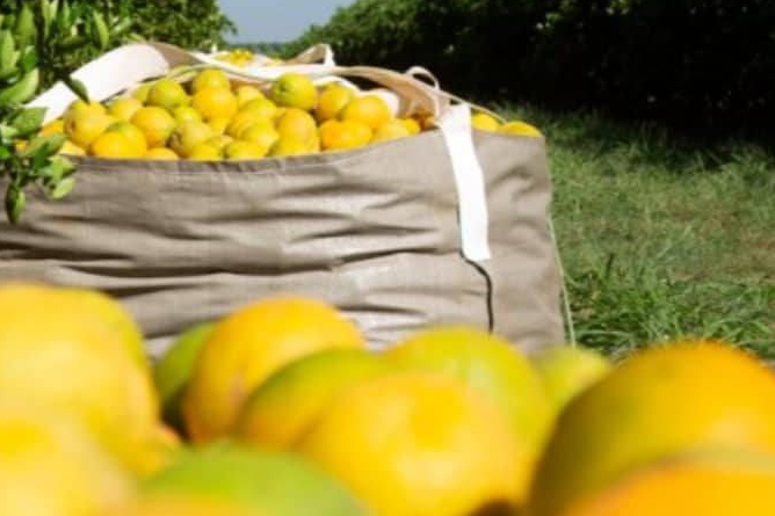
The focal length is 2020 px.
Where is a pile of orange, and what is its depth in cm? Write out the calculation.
Location: (238, 121)
Endpoints: (42, 130), (536, 130)
Size in pixels = 536 - 42 = 494 px
Real size ≈ 86.6 cm
Distance = focal length × real size / size in pixels = 2020 × 86.6 / 494 = 354.1 cm
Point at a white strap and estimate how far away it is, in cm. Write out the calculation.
Location: (466, 182)
Endpoints: (455, 108), (480, 261)
Size in pixels = √((480 - 455)² + (261 - 108)²) = 155 px
Real size ≈ 25.0 cm
Distance = focal length × real size / size in pixels = 2020 × 25.0 / 155 = 325.8 cm
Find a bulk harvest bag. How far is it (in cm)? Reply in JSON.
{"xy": [283, 218], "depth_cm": 312.7}
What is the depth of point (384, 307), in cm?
318.5
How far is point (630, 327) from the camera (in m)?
4.457
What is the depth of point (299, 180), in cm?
312.4
